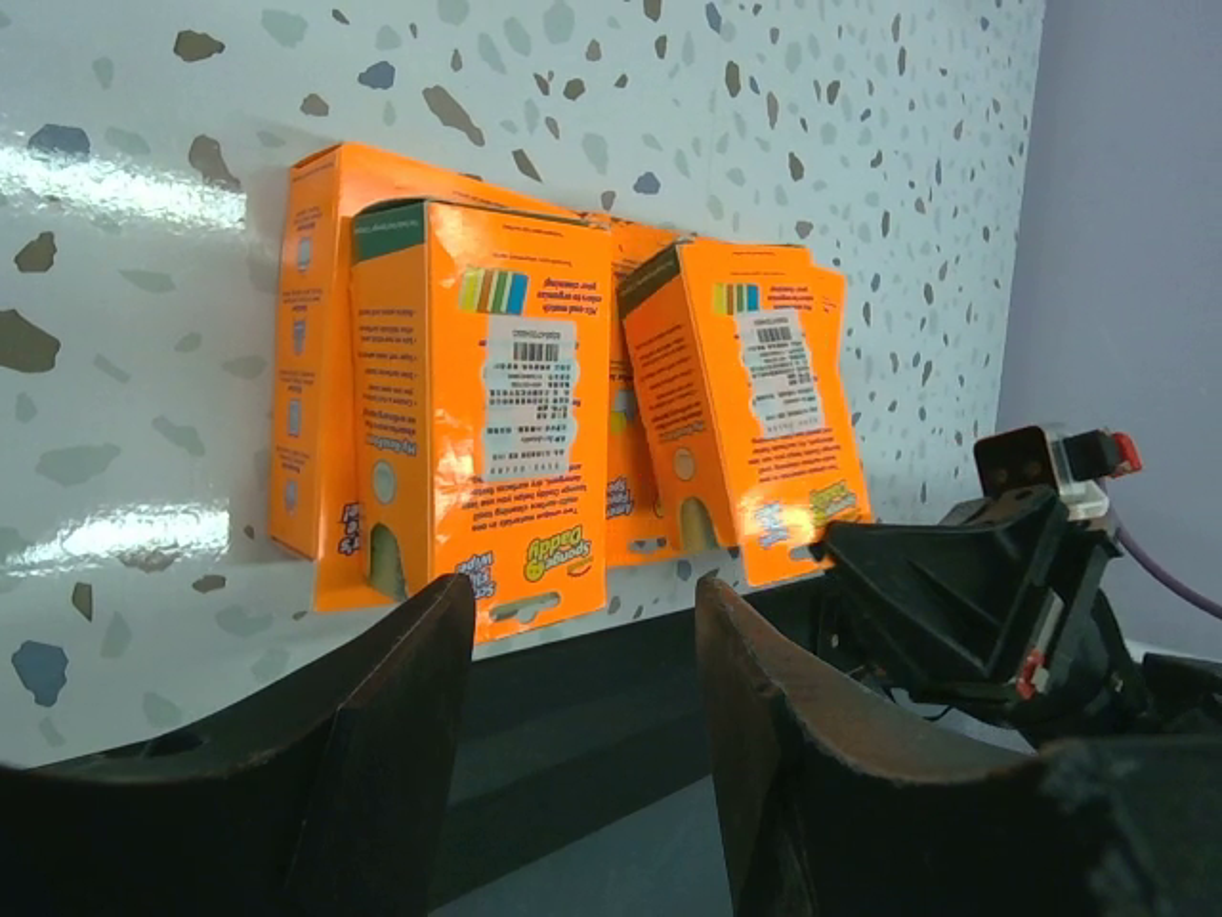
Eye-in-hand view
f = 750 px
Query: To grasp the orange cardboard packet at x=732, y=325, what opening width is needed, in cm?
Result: 8.6
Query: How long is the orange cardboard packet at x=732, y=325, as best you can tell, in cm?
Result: 13.1
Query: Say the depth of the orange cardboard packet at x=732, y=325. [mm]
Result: 287
